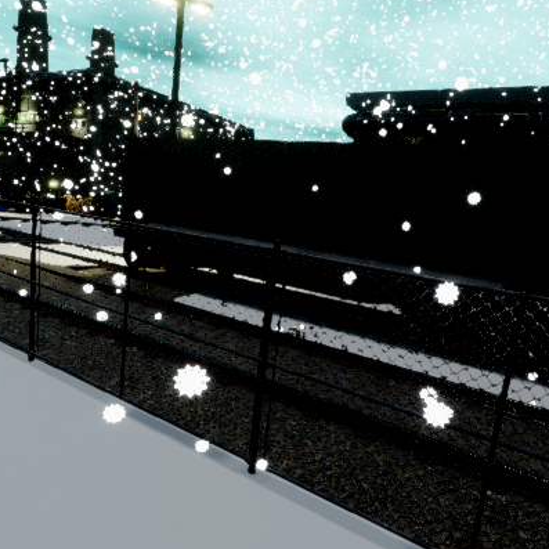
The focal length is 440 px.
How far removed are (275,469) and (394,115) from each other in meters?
25.3

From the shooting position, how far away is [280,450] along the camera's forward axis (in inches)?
179

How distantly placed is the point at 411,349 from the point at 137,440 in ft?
18.6

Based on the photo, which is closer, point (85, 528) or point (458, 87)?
point (85, 528)

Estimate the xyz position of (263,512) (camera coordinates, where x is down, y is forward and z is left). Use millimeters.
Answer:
(2009, 3650, 72)

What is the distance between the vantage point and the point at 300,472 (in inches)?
166

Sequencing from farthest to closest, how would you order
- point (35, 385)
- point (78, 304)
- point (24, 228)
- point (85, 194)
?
point (85, 194)
point (24, 228)
point (78, 304)
point (35, 385)

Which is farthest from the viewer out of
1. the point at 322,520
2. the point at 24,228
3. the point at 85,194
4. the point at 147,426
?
the point at 85,194

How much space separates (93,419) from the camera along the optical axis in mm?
5142

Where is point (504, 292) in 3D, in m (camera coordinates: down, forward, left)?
(0.13, 2.77, -1.55)

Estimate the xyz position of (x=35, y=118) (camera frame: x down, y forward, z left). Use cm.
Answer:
(-1808, 5821, 2746)

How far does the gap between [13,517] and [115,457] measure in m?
1.00

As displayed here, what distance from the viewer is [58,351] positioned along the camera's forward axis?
23.2 feet

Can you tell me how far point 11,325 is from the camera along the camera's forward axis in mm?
8130

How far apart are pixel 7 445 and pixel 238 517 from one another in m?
2.40

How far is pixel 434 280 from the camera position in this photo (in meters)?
3.06

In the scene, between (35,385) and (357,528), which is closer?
(357,528)

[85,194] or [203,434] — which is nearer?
[203,434]

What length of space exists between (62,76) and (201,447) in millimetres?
55758

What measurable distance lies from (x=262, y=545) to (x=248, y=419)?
6.25 ft

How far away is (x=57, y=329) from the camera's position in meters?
7.94

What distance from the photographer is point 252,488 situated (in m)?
3.98

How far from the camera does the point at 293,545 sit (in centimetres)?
328
